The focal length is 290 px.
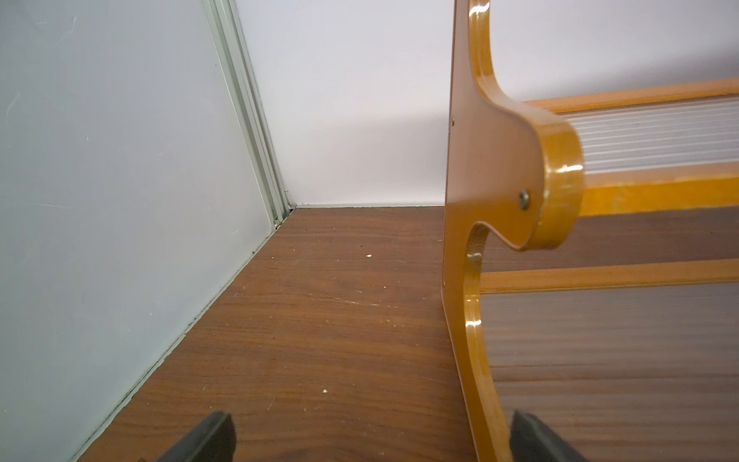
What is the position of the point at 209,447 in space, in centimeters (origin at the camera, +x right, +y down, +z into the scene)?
(-4.4, 5.6, 7.4)

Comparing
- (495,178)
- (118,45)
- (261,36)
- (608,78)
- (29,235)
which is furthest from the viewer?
(261,36)

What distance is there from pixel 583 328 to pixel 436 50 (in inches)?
13.74

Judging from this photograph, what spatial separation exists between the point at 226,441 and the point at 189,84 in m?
0.413

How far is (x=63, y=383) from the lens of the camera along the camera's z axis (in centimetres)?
23.1

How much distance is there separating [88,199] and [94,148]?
0.045m

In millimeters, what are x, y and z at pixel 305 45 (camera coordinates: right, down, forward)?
(-92, -244, 429)

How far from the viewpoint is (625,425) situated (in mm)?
169

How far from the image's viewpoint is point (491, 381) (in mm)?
164

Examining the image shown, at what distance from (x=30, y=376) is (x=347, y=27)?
0.470 metres

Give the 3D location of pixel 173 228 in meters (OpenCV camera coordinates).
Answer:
(-0.235, -0.002, 0.344)

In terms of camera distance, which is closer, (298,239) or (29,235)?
(29,235)

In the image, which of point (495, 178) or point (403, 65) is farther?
point (403, 65)

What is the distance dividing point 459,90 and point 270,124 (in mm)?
402

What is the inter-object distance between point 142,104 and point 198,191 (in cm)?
10.3

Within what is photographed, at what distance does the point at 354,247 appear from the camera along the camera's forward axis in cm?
39.3

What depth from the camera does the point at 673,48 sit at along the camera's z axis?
13.75 inches

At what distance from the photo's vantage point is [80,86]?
262 millimetres

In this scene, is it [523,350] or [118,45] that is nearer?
[523,350]

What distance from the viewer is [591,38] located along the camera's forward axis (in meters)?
0.360

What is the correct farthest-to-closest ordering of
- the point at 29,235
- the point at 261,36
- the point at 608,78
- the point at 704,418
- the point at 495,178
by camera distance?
the point at 261,36, the point at 608,78, the point at 29,235, the point at 704,418, the point at 495,178

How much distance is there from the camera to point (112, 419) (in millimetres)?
230

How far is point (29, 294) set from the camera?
0.719ft
